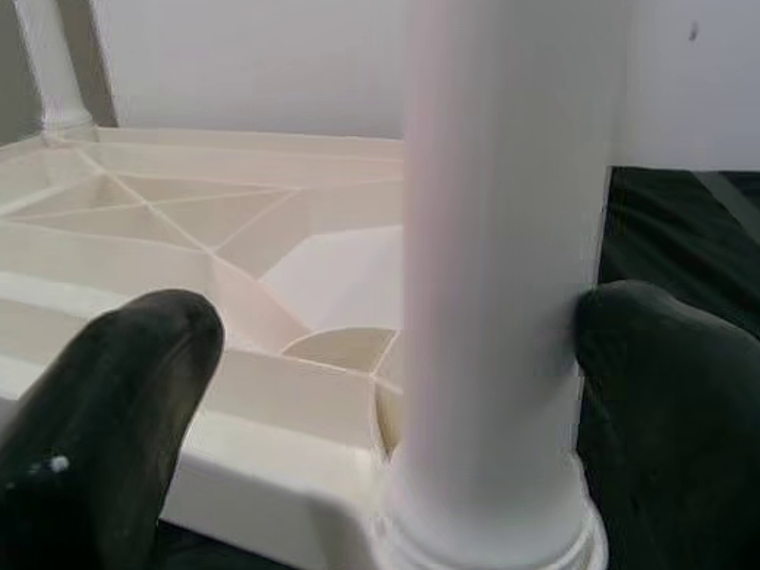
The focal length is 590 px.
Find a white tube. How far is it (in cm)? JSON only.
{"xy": [516, 2], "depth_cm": 7.8}
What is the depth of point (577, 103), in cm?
8.3
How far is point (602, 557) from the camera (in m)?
0.110
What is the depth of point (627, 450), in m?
0.082
